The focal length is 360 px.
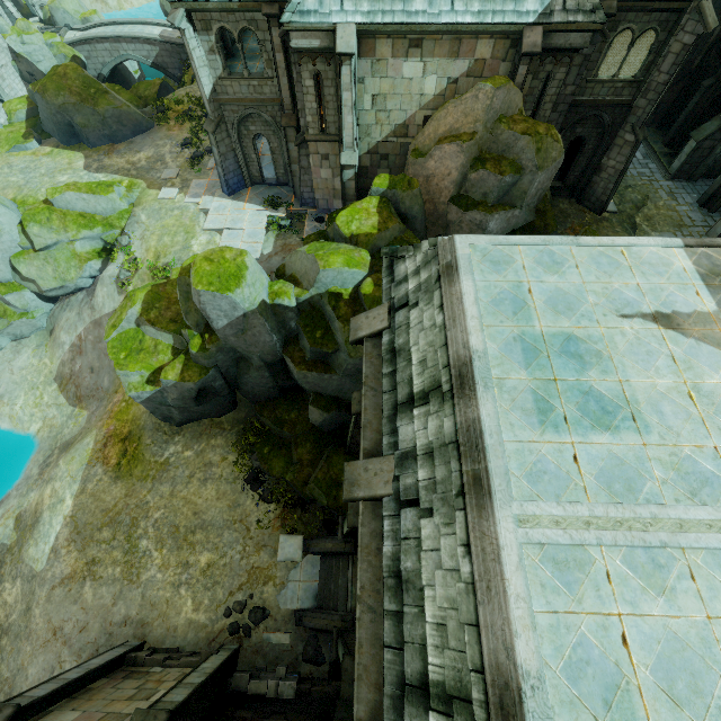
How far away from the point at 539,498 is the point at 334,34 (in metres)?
17.1

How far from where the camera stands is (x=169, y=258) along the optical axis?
19.8 metres

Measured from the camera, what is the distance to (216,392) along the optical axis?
1577 cm

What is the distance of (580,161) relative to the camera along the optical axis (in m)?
20.4

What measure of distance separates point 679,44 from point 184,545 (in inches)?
1176

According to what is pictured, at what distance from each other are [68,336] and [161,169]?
1221 centimetres

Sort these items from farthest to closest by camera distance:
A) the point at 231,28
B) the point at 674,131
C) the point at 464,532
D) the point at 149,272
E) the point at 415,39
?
the point at 674,131, the point at 149,272, the point at 231,28, the point at 415,39, the point at 464,532

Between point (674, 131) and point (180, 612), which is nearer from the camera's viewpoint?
point (180, 612)

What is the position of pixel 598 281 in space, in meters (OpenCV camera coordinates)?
(4.35, -1.45, 6.58)

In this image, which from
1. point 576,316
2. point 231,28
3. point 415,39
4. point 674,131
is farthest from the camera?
point 674,131

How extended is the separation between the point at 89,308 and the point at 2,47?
2820 cm

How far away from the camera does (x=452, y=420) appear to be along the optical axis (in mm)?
5648

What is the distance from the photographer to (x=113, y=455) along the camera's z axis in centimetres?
1756

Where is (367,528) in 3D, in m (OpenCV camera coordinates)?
(0.13, 2.89, 6.19)

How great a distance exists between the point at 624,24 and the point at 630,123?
14.1ft

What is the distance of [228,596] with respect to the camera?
1458 centimetres

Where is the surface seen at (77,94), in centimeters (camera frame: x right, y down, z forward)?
(-1873, -1761, 2383)

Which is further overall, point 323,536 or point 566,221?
point 566,221

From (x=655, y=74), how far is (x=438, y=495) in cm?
2195

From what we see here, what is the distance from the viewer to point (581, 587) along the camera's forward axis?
4223 mm

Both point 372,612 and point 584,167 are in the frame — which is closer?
point 372,612

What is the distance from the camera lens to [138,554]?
50.4ft

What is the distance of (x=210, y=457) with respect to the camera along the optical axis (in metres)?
17.4
